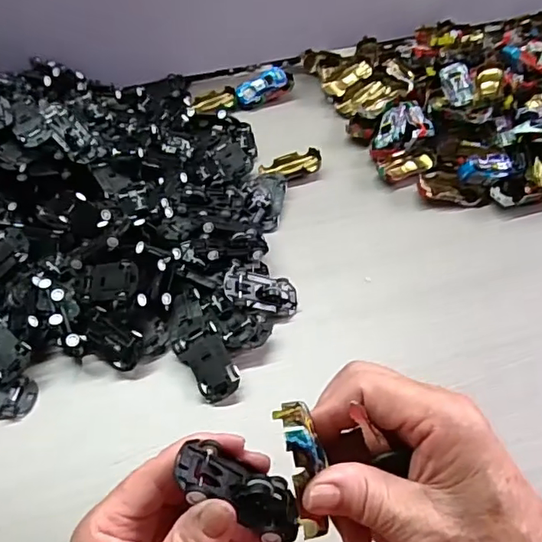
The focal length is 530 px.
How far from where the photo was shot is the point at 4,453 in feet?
1.221

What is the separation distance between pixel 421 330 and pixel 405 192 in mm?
156

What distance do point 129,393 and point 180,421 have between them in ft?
0.150

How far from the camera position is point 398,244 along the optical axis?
48.2 centimetres

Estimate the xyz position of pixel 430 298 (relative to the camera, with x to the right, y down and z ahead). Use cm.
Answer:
(13.4, 2.3, 44.7)

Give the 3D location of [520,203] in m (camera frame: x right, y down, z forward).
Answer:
(0.230, -0.062, 0.491)

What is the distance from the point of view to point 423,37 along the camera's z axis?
64.3cm

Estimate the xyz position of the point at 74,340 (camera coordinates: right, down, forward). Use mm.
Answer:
(-146, 52, 397)

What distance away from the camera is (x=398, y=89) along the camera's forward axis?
0.592 metres

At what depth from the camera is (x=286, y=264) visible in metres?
0.467

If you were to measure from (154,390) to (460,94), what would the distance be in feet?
1.337

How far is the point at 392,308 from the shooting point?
44.2 centimetres

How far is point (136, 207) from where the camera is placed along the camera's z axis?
1.482 ft

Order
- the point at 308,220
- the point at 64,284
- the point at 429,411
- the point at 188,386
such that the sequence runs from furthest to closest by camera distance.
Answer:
the point at 308,220 > the point at 64,284 > the point at 188,386 > the point at 429,411

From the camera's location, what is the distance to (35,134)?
472 mm

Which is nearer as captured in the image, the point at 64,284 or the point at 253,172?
the point at 64,284

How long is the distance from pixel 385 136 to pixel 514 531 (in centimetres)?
41.4

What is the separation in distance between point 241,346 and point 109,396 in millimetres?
106

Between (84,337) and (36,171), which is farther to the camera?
(36,171)

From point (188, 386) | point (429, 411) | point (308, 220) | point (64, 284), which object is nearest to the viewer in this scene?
point (429, 411)

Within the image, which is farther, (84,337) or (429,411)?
(84,337)

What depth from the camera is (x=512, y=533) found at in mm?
201

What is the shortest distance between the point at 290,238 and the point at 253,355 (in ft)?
0.404
